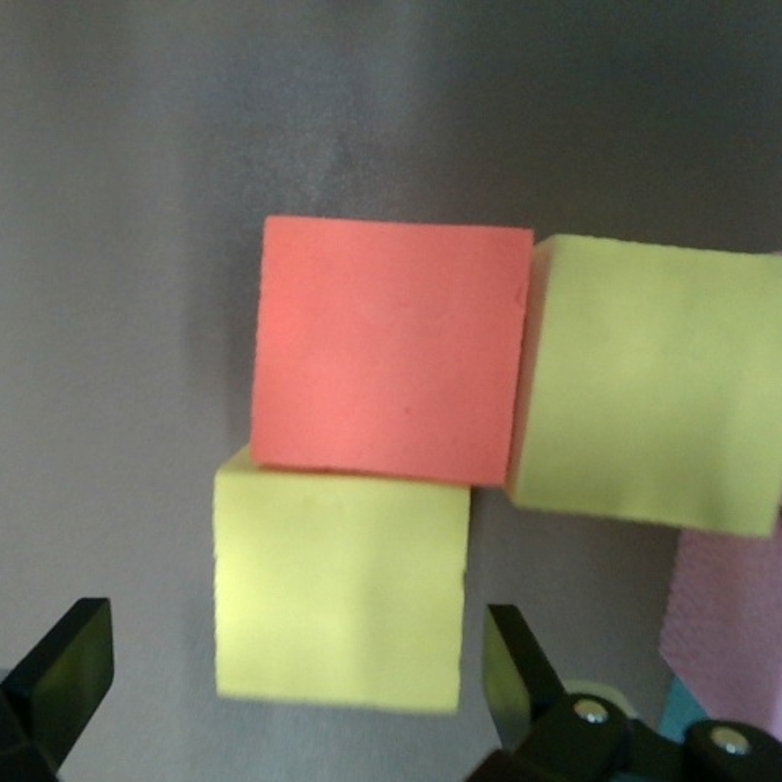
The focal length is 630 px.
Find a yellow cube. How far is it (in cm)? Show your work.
Location: (342, 588)
Endpoints: (214, 571), (462, 588)
Apparent size = √((462 − 214)² + (588 − 571)²) = 249 px
Real size ≈ 6.2 cm
Depth = focal length × real size / apparent size = 630 × 6.2 / 249 = 15.7 cm
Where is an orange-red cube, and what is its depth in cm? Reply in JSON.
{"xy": [393, 346], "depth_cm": 14.6}
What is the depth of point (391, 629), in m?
0.156
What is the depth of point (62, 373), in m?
0.215
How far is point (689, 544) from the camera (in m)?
0.196
